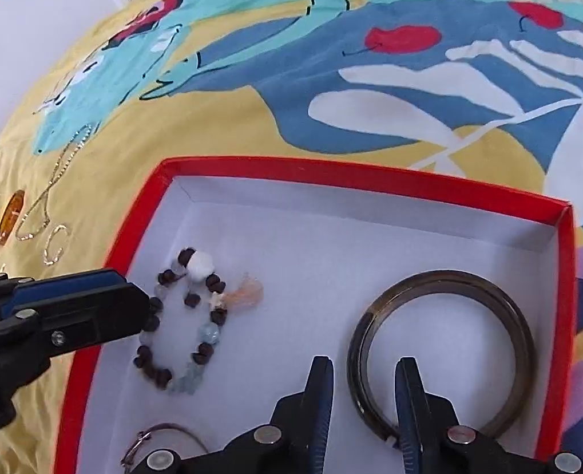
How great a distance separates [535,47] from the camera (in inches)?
7.84

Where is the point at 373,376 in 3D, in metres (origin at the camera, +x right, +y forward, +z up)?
(0.033, 0.134, -0.057)

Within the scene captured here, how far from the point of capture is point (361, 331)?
137 millimetres

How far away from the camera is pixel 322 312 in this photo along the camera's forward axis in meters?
0.16

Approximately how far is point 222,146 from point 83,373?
164 millimetres

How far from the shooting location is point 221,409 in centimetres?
15.0

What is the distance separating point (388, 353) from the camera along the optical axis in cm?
13.7

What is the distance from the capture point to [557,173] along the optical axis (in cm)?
14.6

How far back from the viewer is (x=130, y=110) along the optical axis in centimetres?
33.3

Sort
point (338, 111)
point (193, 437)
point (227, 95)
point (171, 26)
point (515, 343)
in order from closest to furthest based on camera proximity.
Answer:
1. point (515, 343)
2. point (193, 437)
3. point (338, 111)
4. point (227, 95)
5. point (171, 26)

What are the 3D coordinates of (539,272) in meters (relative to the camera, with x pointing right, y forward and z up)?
(0.105, 0.123, -0.013)

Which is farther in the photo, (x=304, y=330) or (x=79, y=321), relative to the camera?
(x=304, y=330)

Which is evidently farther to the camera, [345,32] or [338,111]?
[345,32]

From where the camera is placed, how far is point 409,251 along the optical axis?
0.15 m

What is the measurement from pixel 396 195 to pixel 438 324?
5.8 cm

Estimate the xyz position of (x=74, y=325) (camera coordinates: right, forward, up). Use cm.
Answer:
(-9.4, 12.6, -3.3)

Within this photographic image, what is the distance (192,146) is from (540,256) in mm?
229

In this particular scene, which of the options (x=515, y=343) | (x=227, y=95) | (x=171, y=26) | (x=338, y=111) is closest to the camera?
(x=515, y=343)

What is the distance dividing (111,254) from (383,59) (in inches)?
8.72

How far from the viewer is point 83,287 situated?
0.431 ft

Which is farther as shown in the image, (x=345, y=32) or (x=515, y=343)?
(x=345, y=32)

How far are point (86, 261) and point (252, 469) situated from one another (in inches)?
9.20

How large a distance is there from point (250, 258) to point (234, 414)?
78mm
